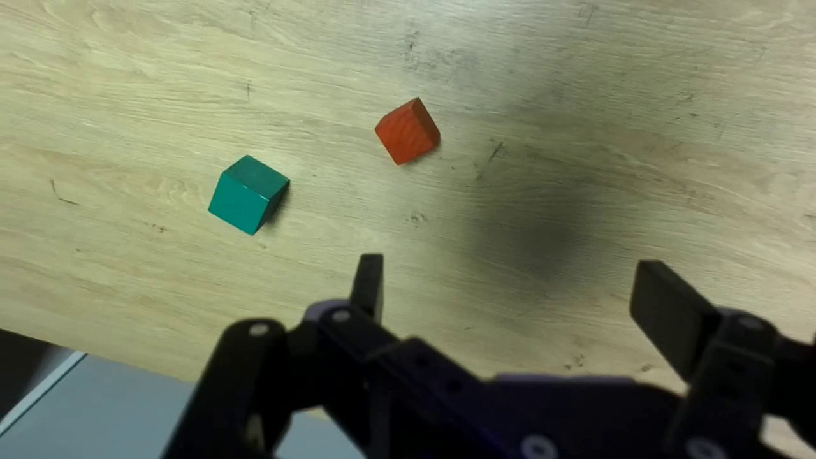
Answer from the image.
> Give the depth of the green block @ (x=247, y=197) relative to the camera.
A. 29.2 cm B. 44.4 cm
B
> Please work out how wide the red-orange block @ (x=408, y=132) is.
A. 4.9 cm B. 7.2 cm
A
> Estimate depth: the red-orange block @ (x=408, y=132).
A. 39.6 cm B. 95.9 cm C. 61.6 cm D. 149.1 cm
A
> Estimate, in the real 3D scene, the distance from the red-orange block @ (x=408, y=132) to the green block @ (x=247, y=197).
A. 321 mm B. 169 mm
B
